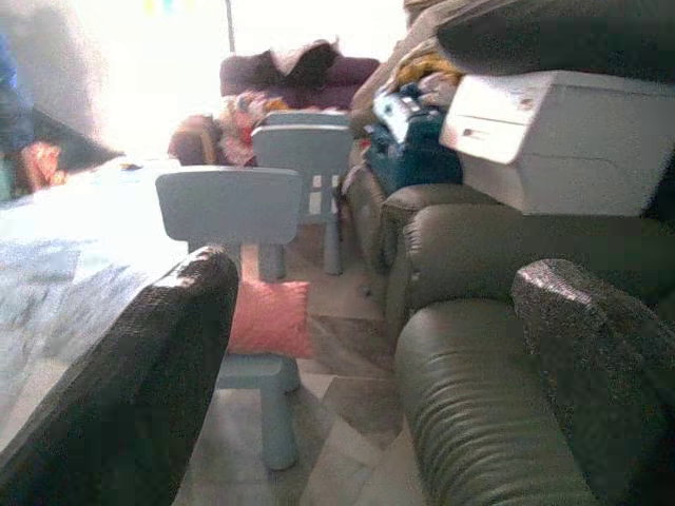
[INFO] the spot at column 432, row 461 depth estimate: 0.659 meters
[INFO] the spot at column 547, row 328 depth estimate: 0.086 meters
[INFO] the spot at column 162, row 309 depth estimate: 0.068 meters
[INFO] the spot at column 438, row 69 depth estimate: 1.497 meters
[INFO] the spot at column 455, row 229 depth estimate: 0.945 meters
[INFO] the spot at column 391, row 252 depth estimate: 1.324 meters
